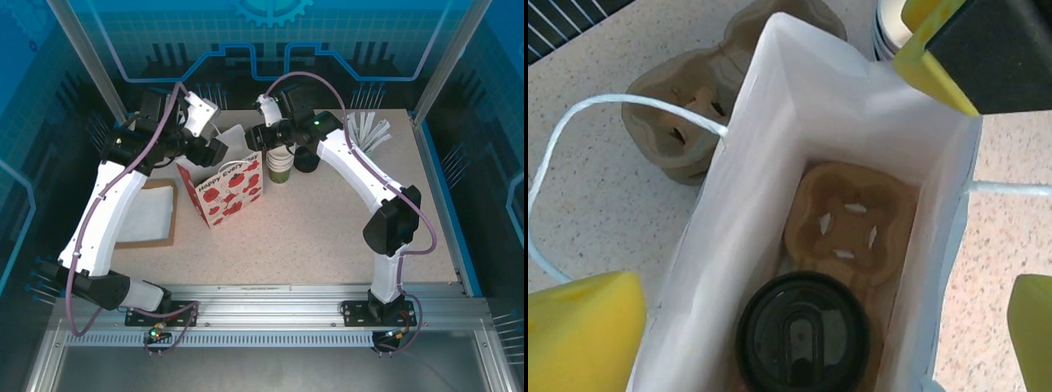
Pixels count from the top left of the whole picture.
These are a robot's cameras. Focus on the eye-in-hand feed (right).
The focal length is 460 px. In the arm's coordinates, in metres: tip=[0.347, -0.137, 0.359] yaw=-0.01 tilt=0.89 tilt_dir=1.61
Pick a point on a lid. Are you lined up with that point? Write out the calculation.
Lid: pixel (800, 339)
Where the gripper would land, going straight down: (845, 320)
Offset right in the picture ≈ -0.029 m
Offset up in the picture ≈ -0.011 m
Picture right, in the arm's axes = (cos(yaw), sin(yaw)) = (cos(-0.01), sin(-0.01)) = (1.000, -0.010)
Picture up, in the arm's axes = (-sin(yaw), cos(yaw)) = (0.010, 1.000)
Move = offset right · picture right + offset up · picture up = -0.029 · (1.000, -0.010) + (-0.011) · (0.010, 1.000) = (-0.029, -0.011) m
Goal = tip + move = (0.347, -0.137) + (-0.029, -0.011) = (0.318, -0.148) m
Distance to move = √((-0.029)² + (-0.011)²) = 0.031 m
Lined up (within 0.02 m)? 0.031 ≥ 0.02, so no
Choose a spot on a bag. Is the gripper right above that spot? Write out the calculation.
Bag: pixel (749, 177)
Where the gripper would land, going straight down: (845, 320)
Offset right in the picture ≈ -0.053 m
Offset up in the picture ≈ 0.074 m
Picture right, in the arm's axes = (cos(yaw), sin(yaw)) = (cos(-0.01), sin(-0.01)) = (1.000, -0.010)
Picture up, in the arm's axes = (-sin(yaw), cos(yaw)) = (0.010, 1.000)
Move = offset right · picture right + offset up · picture up = -0.053 · (1.000, -0.010) + 0.074 · (0.010, 1.000) = (-0.052, 0.075) m
Goal = tip + move = (0.347, -0.137) + (-0.052, 0.075) = (0.295, -0.062) m
Distance to move = √((-0.052)² + 0.075²) = 0.091 m
Lined up (within 0.02 m)? 0.091 ≥ 0.02, so no
